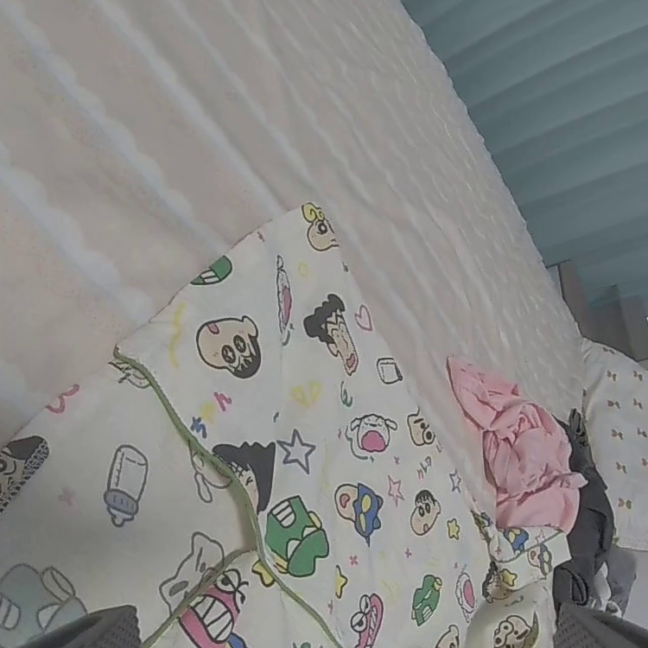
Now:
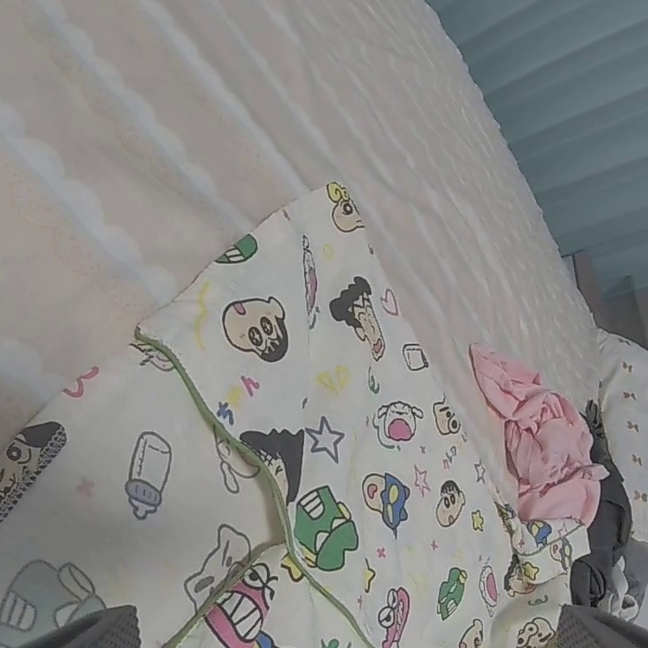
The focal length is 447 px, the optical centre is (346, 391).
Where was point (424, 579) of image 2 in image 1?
[398, 585]
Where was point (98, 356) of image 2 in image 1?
[78, 374]
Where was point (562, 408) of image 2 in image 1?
[540, 418]
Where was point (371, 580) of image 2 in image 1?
[344, 586]
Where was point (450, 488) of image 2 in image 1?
[425, 497]
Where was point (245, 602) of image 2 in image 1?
[217, 605]
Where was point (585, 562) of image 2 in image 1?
[566, 569]
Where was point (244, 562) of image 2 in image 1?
[216, 567]
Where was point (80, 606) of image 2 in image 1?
[61, 606]
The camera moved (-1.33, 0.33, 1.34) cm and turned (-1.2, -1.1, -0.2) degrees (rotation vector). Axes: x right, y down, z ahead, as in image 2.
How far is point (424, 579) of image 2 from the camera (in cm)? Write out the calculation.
Same point in image 1: (398, 585)
Lens distortion: too large to triangulate
Depth by eye ≈ 33.5 cm
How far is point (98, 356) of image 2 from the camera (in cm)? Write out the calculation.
Same point in image 1: (78, 374)
Lens distortion: too large to triangulate
Depth by eye ≈ 18.2 cm
